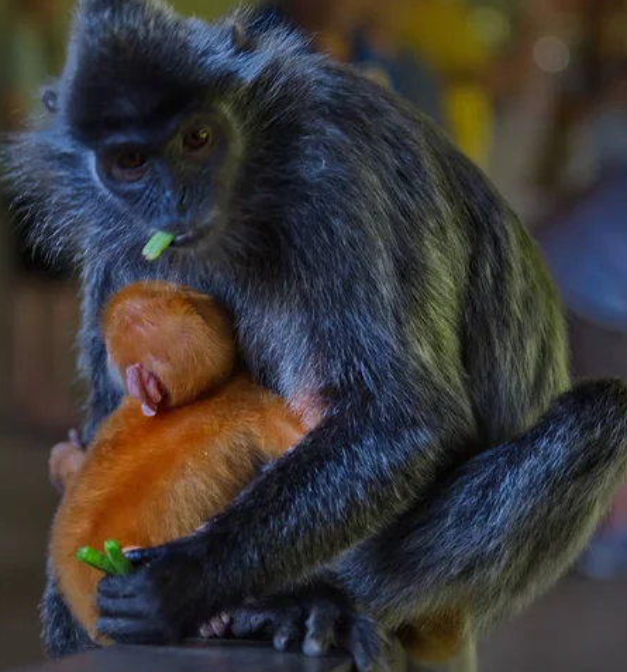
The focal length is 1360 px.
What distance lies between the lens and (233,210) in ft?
5.95

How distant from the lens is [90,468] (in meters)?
1.60

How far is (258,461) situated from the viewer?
5.51 ft

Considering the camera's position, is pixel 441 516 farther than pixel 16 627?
No

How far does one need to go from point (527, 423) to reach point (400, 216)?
0.40 m

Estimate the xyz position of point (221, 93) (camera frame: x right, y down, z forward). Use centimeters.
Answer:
(-12, -32, 178)

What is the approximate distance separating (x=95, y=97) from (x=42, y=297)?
528 centimetres

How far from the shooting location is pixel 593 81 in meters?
6.66

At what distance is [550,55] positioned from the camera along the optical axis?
29.8ft

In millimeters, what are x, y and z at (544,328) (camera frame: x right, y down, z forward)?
(349, -11, 2059)

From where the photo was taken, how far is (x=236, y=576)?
5.20ft

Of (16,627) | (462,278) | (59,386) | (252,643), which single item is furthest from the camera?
(59,386)

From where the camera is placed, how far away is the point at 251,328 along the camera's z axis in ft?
6.02

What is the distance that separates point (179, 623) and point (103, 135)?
0.62 meters

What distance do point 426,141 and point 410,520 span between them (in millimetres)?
528

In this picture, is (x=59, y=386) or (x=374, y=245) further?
(x=59, y=386)

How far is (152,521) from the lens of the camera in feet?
5.21

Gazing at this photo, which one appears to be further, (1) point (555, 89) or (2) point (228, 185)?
(1) point (555, 89)

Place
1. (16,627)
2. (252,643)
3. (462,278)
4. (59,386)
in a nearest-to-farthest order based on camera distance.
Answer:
(252,643)
(462,278)
(16,627)
(59,386)

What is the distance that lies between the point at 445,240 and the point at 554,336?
0.33 meters

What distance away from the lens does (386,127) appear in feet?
6.08

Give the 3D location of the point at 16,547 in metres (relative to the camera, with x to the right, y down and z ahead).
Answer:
(-1.13, 0.80, 5.18)

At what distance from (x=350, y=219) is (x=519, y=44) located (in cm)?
744
